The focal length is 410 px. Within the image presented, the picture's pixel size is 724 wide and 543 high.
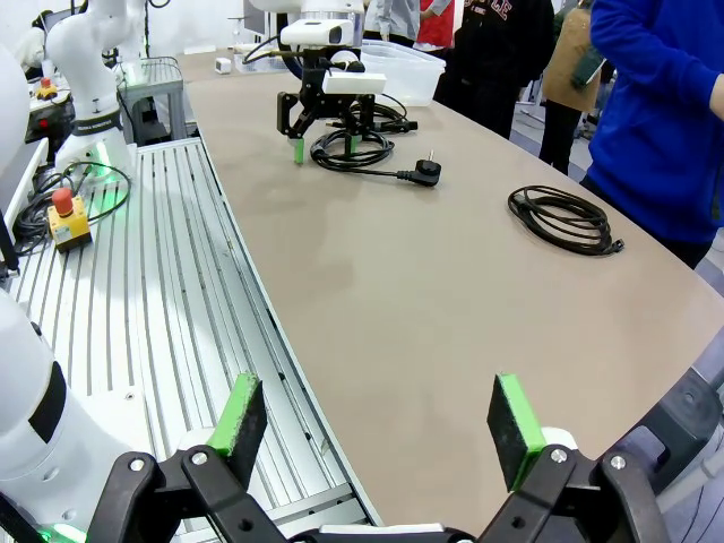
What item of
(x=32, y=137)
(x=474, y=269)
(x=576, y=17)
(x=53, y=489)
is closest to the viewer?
(x=53, y=489)

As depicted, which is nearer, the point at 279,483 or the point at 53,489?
the point at 53,489

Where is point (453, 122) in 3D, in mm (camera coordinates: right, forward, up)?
(195, 840, 356)

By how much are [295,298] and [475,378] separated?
171mm

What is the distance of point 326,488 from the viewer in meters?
0.361

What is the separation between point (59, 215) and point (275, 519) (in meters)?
0.621

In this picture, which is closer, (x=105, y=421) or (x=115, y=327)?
(x=105, y=421)

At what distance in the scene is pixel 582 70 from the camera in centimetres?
220.6

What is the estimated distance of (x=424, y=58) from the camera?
923mm

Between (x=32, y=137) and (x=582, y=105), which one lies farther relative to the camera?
(x=582, y=105)

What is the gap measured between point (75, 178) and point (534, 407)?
95.8cm

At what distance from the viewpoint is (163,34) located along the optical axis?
2704 mm

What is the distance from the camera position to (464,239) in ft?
1.541

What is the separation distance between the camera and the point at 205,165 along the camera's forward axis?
89.2 centimetres

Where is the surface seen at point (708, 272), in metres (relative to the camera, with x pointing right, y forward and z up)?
(2.584, 2.274, 0.085)

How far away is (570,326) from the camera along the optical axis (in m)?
0.370

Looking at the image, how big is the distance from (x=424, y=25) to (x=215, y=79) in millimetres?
2645

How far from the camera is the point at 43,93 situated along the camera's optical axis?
142.9 centimetres

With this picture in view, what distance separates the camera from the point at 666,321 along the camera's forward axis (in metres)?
0.391

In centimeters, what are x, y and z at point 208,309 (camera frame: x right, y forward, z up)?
(-21.7, 53.6, -3.6)

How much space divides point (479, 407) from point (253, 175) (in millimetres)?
427

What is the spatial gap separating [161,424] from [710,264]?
3.596 m

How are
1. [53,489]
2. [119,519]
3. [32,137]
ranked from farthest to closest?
[32,137] > [53,489] > [119,519]
